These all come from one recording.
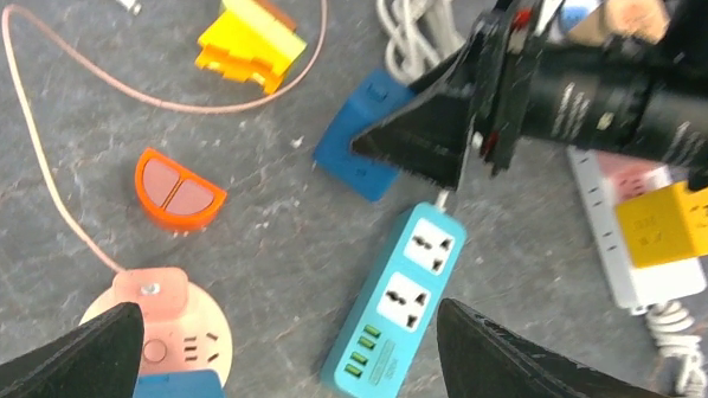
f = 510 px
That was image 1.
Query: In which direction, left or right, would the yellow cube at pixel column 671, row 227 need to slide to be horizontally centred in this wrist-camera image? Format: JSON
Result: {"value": "left"}
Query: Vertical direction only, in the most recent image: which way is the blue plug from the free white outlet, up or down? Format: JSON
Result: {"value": "up"}
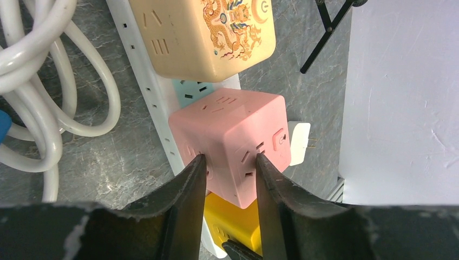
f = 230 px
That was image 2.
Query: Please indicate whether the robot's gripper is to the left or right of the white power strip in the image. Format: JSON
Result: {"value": "right"}
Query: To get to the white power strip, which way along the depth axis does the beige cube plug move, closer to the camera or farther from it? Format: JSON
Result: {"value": "farther"}
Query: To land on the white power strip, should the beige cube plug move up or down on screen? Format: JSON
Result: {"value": "down"}
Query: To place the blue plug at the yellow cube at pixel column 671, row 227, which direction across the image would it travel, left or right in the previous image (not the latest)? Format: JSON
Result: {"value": "right"}
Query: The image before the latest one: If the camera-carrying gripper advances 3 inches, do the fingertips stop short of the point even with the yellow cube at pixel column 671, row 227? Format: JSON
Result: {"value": true}
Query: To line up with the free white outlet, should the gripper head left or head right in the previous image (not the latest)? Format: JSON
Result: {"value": "right"}
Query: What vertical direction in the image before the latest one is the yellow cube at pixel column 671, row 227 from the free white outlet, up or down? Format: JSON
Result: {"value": "up"}
